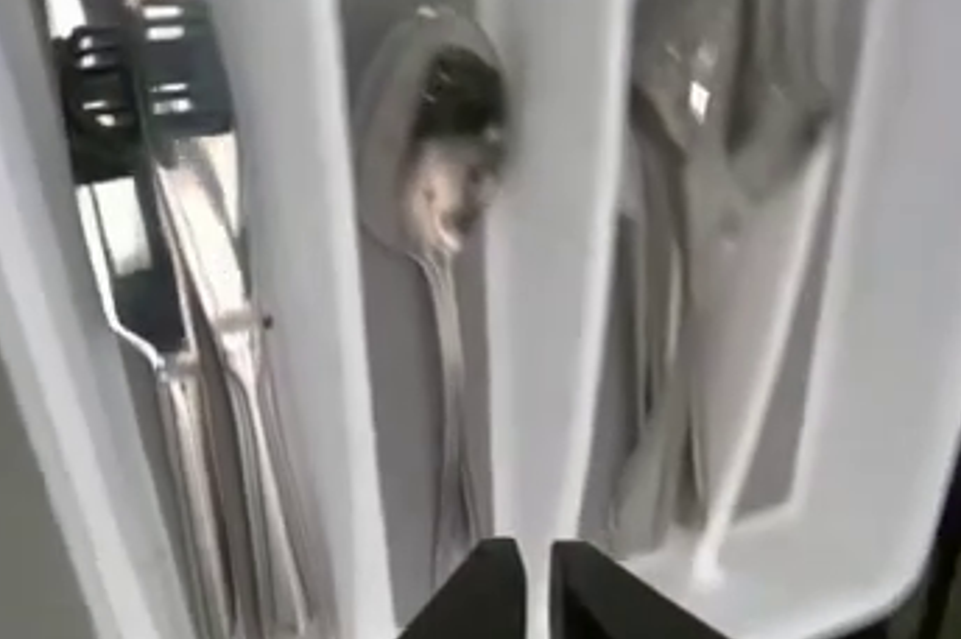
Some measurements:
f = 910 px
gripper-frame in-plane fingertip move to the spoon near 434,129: Left: 0.013 meters, then up: 0.049 meters.
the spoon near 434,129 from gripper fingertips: 0.126 meters.
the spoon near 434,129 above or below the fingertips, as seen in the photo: Above.
